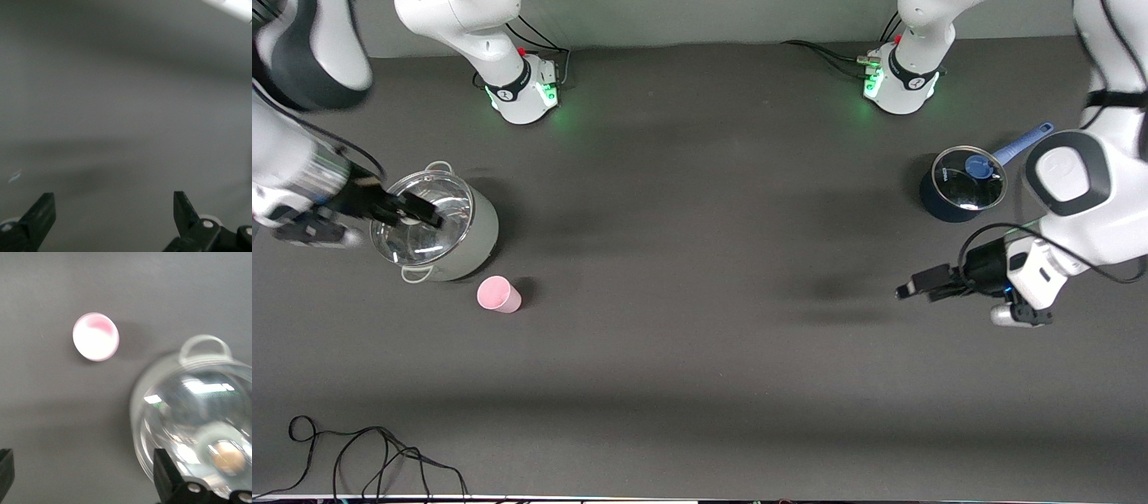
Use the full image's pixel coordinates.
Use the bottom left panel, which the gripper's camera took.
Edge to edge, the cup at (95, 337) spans 8 centimetres.
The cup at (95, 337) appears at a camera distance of 46 centimetres.
